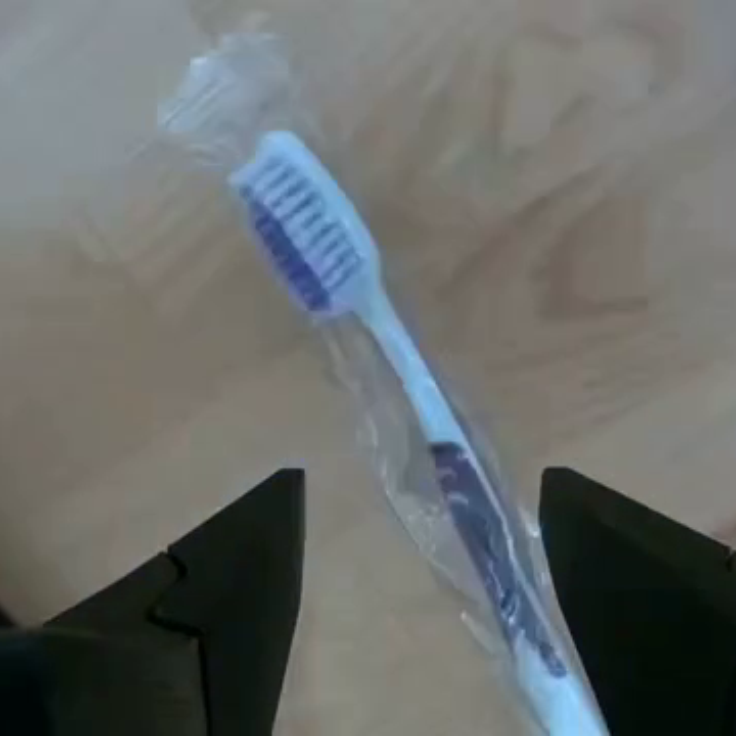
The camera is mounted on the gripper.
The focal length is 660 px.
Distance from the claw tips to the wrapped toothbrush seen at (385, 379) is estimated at 3.3 cm.
